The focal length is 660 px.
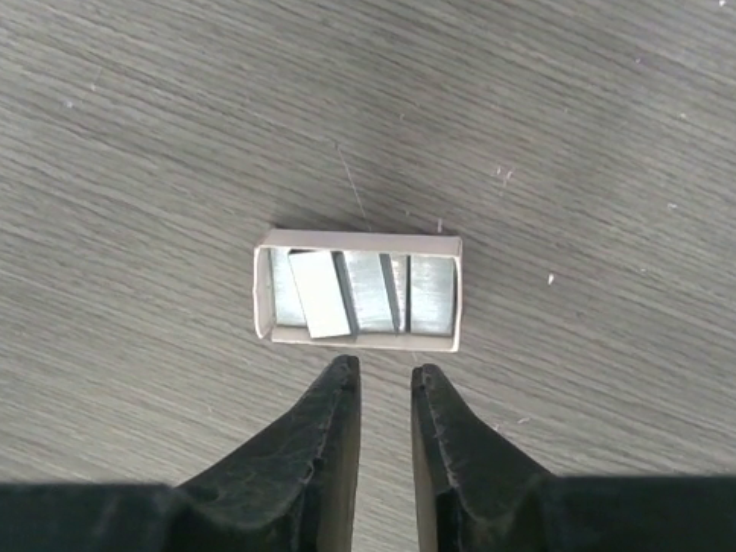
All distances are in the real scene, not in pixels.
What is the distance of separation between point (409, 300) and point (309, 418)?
8.6 cm

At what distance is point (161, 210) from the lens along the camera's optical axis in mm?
195

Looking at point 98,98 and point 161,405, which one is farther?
point 161,405

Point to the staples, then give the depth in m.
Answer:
(358, 291), 0.185 m

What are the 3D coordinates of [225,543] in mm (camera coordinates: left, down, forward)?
(10, 18, 44)

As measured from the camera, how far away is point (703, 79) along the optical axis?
155 mm

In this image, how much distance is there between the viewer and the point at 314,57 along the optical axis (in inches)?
6.65

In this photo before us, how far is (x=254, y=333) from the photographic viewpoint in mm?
207

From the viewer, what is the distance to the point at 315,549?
7.3 centimetres

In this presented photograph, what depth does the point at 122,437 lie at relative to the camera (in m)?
0.24

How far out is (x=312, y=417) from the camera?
10.6 cm

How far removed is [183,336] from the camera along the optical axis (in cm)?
21.3

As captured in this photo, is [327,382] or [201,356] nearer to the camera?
[327,382]

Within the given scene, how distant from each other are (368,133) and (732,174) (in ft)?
0.31

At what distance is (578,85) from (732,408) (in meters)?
0.11

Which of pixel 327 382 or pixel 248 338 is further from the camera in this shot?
pixel 248 338

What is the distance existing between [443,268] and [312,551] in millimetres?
117

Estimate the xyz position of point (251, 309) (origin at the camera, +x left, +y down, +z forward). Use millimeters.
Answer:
(36, 10, 204)
